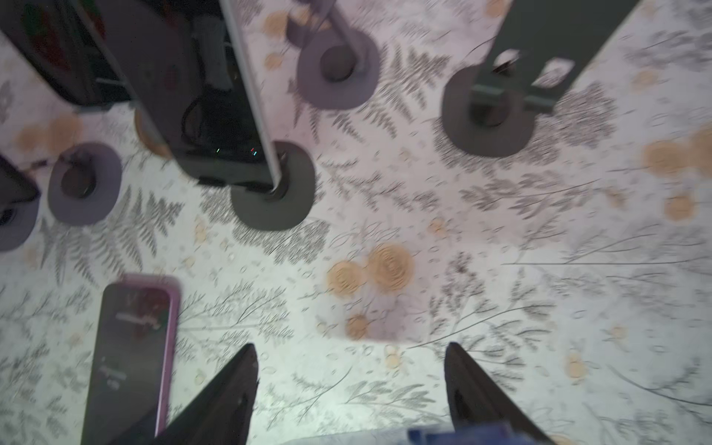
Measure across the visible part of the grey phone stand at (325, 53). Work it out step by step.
Physical size: about 7.7 cm
Edge pixels: (298, 59), (375, 43)
Apparent size = sqrt((375 - 298)^2 + (59 - 43)^2) = 79 px
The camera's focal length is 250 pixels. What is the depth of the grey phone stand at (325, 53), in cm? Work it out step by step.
Depth = focal length * physical size / apparent size = 250 * 7.7 / 79 = 24.4 cm
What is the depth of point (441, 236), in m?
0.215
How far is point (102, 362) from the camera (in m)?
0.221
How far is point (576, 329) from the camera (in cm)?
19.6
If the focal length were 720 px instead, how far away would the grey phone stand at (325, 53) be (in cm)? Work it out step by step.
Depth = focal length * physical size / apparent size = 720 * 7.7 / 79 = 70.2 cm
